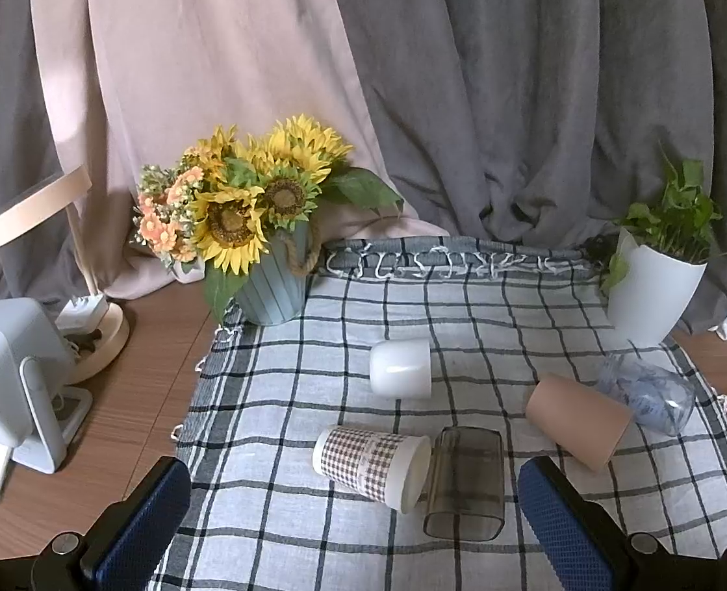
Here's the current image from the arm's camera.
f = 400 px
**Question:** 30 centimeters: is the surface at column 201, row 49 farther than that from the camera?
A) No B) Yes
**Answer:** B

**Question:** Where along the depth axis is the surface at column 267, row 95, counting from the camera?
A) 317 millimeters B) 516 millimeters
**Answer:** B

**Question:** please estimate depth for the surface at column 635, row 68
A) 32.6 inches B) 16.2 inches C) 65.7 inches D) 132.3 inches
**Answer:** B

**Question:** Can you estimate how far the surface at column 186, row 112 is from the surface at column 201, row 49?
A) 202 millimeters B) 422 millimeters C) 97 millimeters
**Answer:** C

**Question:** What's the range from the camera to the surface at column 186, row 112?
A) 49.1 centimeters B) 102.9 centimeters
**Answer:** A

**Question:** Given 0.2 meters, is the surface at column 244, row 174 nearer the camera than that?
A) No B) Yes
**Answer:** A

